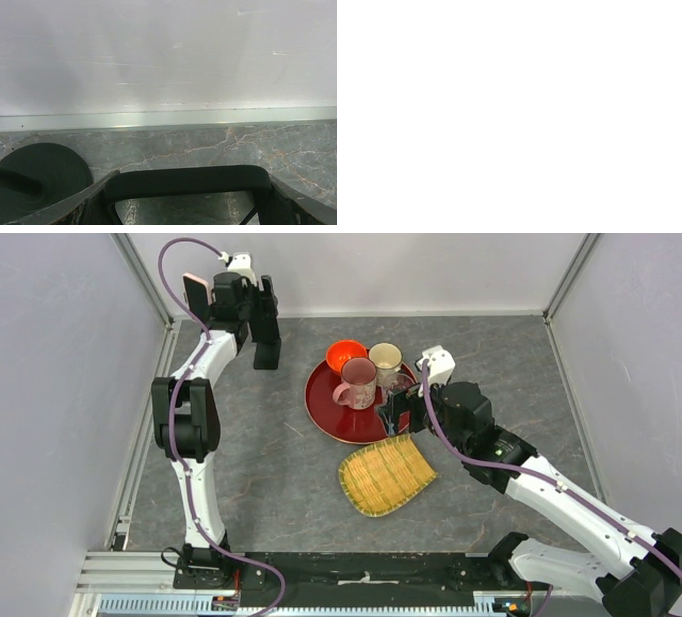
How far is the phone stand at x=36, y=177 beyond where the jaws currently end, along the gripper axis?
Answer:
7.2 centimeters
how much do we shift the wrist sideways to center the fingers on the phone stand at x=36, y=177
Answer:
Left by 17.2 centimeters
